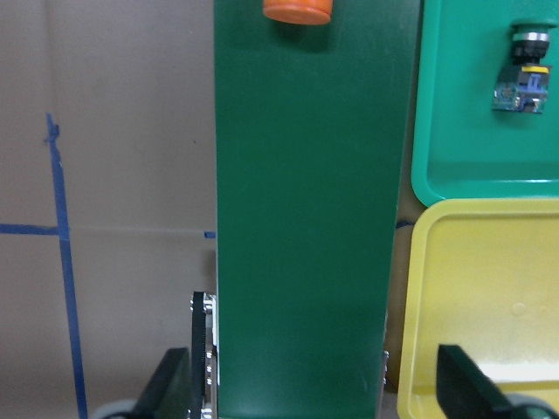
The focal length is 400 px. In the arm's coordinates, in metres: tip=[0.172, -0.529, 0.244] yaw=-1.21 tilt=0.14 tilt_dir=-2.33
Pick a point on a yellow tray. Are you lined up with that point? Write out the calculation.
Yellow tray: pixel (489, 288)
Going straight down, the gripper lands at: (283, 234)
Error right in the image ~ 0.223 m
Error up in the image ~ -0.088 m
Image right, in the arm's axes = (cos(yaw), sin(yaw)) = (cos(-1.21), sin(-1.21)) = (0.353, -0.936)
Image up, in the arm's axes = (-sin(yaw), cos(yaw)) = (0.936, 0.353)
Move = error right * image right + error up * image up = 0.223 * (0.353, -0.936) + (-0.088) * (0.936, 0.353) = (-0.004, -0.240) m
Goal = tip + move = (0.172, -0.529) + (-0.004, -0.240) = (0.168, -0.769) m
Length of the move = sqrt((-0.004)**2 + (-0.240)**2) = 0.240 m
Lined up (within 0.02 m)? 0.240 >= 0.02, so no
